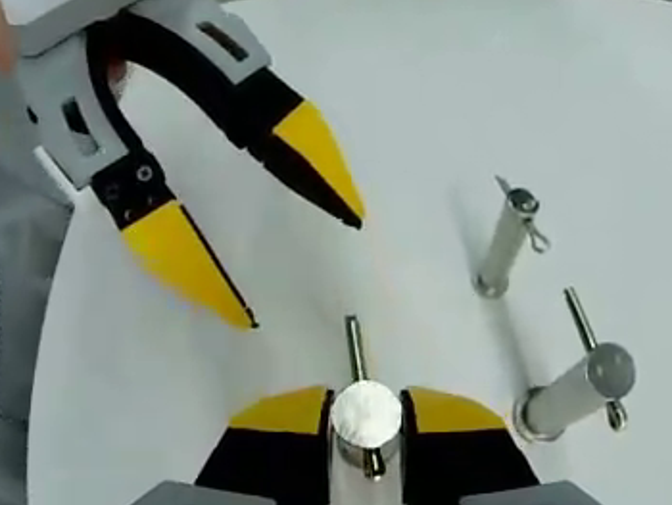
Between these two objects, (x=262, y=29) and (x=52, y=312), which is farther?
(x=262, y=29)

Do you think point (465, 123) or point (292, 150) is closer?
point (292, 150)

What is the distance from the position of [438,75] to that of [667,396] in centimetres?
28.3

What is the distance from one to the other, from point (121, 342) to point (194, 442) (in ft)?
0.23

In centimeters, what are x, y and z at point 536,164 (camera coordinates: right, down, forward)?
(13.1, -5.5, 23.9)

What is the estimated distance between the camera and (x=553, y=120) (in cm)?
26.3

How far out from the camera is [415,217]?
22.2 centimetres

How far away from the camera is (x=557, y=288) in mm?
189

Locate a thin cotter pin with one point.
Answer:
[354,342]

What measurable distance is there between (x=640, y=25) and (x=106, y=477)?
0.70 meters

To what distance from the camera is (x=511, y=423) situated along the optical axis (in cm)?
15.6

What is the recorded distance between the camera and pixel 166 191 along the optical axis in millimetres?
119

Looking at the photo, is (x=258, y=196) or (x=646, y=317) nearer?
(x=646, y=317)

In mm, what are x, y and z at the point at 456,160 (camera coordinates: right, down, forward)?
(76, -57, 245)

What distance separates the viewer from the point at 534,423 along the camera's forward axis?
0.465ft

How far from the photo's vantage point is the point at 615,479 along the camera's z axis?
0.427 ft

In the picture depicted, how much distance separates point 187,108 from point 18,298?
20.7 cm

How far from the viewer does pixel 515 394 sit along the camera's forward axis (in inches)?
6.38
